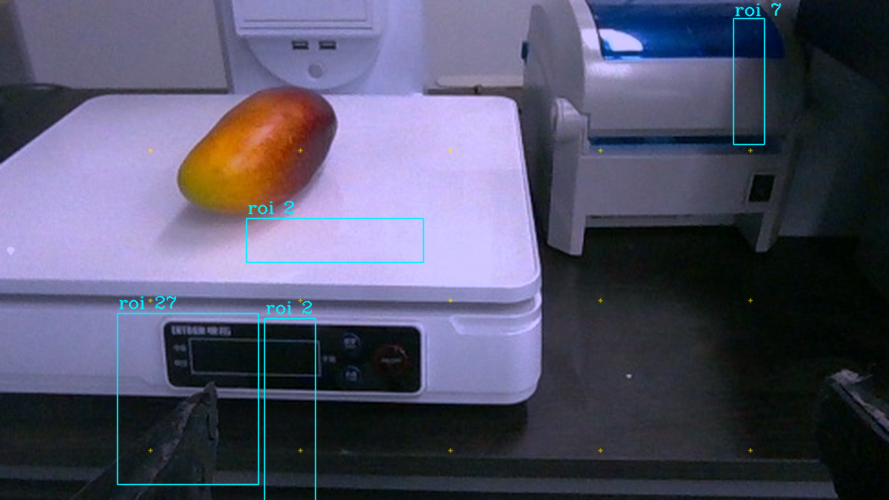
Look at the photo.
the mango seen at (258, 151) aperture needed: 6 cm
